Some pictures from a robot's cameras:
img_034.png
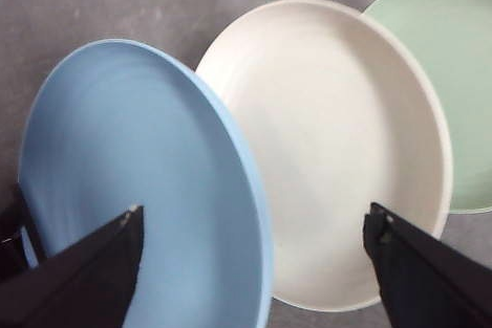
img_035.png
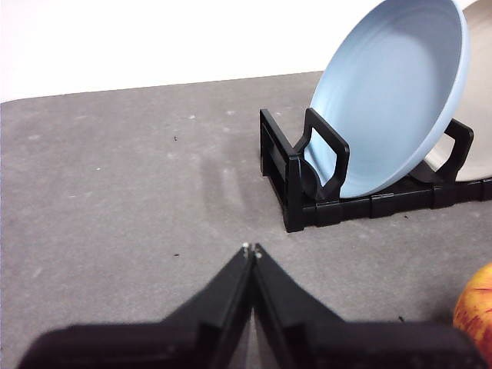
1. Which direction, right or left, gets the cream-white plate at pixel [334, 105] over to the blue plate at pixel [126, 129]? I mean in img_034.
left
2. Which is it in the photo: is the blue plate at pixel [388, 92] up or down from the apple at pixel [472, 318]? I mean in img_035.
up
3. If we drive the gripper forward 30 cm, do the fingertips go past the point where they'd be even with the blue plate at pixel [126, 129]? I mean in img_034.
yes
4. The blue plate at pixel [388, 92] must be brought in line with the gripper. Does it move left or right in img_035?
left
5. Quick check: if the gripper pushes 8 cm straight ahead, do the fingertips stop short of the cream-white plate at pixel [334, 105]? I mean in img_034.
yes
